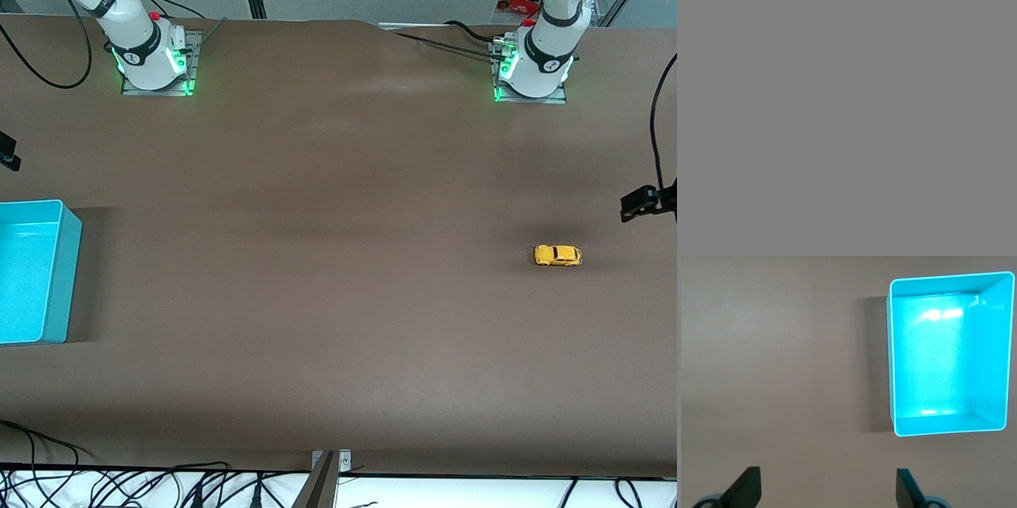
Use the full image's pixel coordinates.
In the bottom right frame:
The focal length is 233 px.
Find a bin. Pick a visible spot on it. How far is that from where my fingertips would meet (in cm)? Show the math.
Where the fingertips would meet: pixel (830, 473), depth: about 16.4 cm
Bin: pixel (892, 364), depth: about 51.3 cm
Forward = object depth - fingertip depth = 51.3 - 16.4 = 34.9 cm
Right of the fingertips: about 11.4 cm
Down from the fingertips: about -11.4 cm
Total distance = sqrt(forward^2 + right^2 + down^2) = sqrt(34.9^2 + 11.4^2 + (-11.4)^2) = 38.4 cm
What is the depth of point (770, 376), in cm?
58.1
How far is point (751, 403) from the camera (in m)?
0.59
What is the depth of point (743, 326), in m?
0.56
